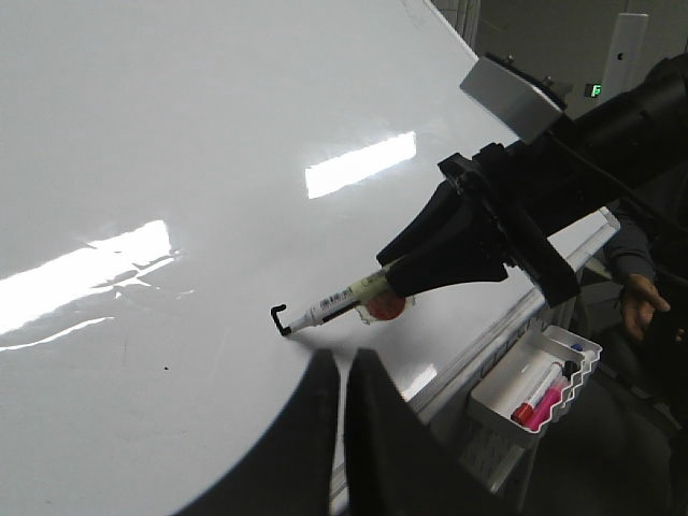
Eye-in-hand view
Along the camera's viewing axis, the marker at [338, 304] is 34.9 centimeters out.
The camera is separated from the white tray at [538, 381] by 64.8 centimeters.
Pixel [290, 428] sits 8.0 centimeters from the camera.
